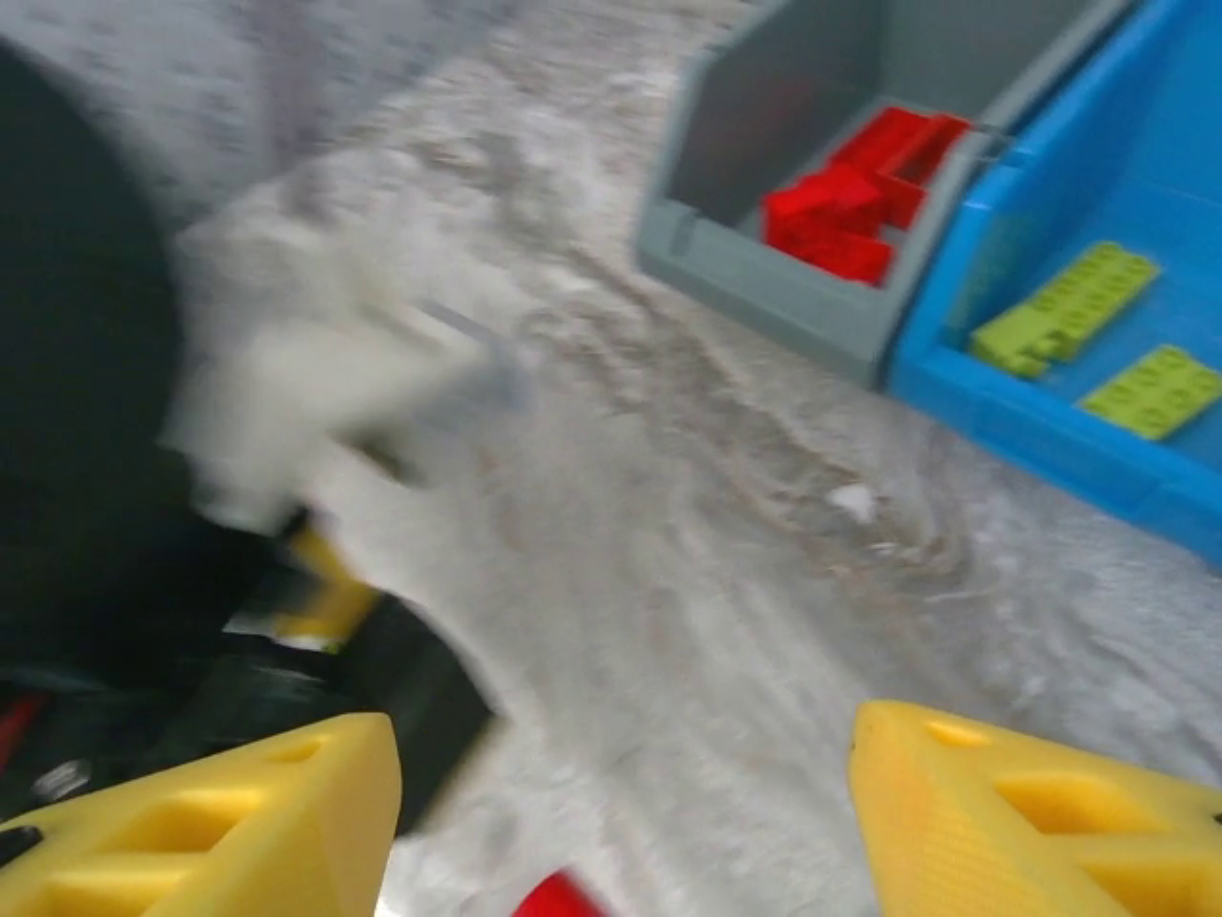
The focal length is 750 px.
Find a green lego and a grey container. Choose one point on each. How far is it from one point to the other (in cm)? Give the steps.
Green lego: at (1165, 390), depth ≈ 32.4 cm
Grey container: at (774, 96), depth ≈ 41.5 cm
Difference in the image plane ≈ 23.1 cm
Depth difference = 41.5 − 32.4 = 9.1 cm
Distance = √(difference in the image plane² + depth difference²) = √(23.1² + 9.1²) = 24.8 cm
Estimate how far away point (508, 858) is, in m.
0.292
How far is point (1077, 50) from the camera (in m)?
0.317
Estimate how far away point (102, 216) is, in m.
0.079
